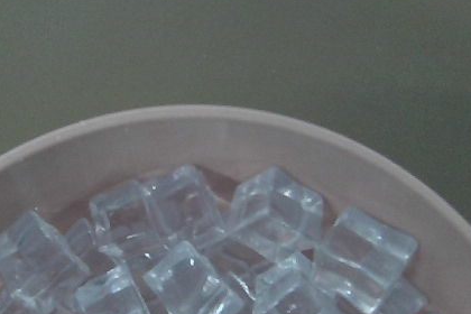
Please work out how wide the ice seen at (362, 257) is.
2.5 cm
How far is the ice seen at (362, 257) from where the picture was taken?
16.6 cm
